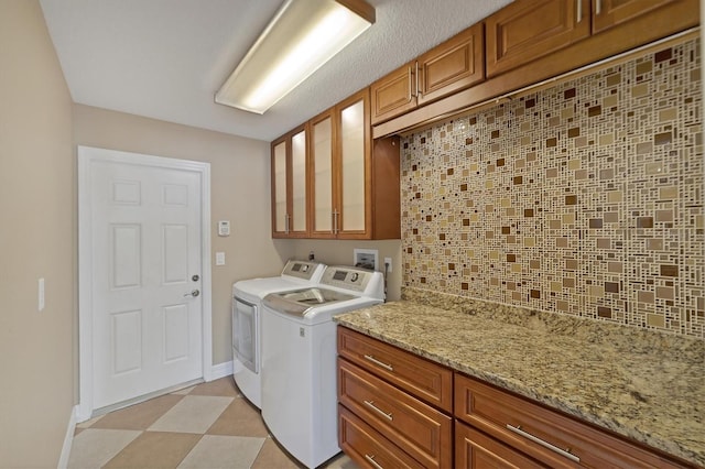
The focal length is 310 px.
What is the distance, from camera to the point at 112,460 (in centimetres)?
179

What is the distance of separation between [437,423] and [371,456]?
0.52 m

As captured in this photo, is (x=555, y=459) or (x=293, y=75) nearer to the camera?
(x=555, y=459)

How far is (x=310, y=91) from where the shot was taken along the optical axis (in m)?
2.01

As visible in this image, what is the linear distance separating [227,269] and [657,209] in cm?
287

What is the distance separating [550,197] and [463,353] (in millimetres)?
837

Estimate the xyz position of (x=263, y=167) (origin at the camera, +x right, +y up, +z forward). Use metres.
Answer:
(-0.88, 0.66, 3.08)

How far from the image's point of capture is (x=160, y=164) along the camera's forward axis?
251 centimetres

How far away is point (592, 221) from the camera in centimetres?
131

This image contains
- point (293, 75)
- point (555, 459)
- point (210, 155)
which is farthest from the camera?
point (210, 155)

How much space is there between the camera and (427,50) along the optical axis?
157 cm

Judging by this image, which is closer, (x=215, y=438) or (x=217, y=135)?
(x=215, y=438)

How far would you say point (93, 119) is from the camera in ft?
7.37

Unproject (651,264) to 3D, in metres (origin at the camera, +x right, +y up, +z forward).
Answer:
(1.13, -0.11, 1.17)

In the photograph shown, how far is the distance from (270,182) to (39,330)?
209cm

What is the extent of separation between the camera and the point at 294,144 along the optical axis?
271 cm

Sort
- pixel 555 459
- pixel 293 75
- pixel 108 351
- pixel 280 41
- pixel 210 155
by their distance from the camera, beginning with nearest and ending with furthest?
pixel 555 459 < pixel 280 41 < pixel 293 75 < pixel 108 351 < pixel 210 155

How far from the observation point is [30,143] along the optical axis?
119 cm

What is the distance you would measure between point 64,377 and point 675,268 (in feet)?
9.97

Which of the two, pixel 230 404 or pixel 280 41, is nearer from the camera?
pixel 280 41

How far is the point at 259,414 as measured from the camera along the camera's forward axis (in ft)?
7.40

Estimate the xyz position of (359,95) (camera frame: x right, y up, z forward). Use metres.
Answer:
(0.05, 0.90, 1.99)

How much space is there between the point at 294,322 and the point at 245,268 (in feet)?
4.54
